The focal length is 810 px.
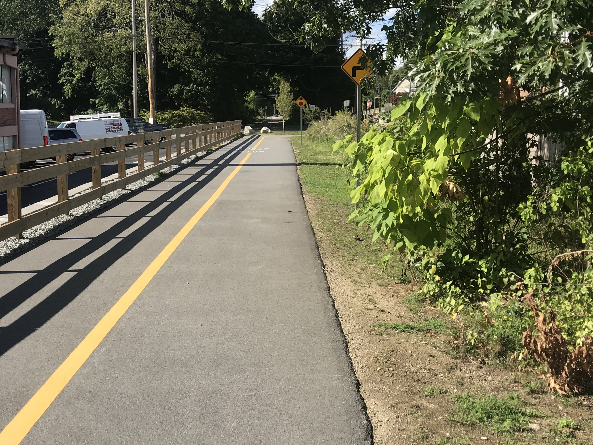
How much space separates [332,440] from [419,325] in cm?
257

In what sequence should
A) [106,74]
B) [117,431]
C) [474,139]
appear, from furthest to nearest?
[106,74], [474,139], [117,431]

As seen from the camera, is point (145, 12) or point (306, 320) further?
point (145, 12)

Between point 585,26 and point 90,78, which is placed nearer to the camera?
point 585,26

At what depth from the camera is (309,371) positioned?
5.60 meters

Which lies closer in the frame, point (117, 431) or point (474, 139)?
point (117, 431)

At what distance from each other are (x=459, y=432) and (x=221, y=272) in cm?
484

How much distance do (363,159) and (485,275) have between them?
1.54m

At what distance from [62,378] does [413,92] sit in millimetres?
3675

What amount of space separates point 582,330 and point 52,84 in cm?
7032

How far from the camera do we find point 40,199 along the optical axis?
64.0ft

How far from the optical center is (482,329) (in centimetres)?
642

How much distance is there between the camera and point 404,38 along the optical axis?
26.5 feet

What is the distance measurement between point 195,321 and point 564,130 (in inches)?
135

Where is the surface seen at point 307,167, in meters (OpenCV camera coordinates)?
(0.38, -1.91, 27.92)

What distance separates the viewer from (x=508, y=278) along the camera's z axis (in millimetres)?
6843

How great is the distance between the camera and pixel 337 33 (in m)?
10.0

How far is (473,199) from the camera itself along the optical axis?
24.9 feet

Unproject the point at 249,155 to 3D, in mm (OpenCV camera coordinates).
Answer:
(-2066, -2931, 35252)

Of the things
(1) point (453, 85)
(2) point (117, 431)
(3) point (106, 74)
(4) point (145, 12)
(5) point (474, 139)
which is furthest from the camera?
(3) point (106, 74)

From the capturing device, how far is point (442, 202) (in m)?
7.74

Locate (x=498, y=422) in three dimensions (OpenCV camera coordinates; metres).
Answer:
(1.16, 1.15, 4.70)

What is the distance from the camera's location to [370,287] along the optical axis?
27.5 feet
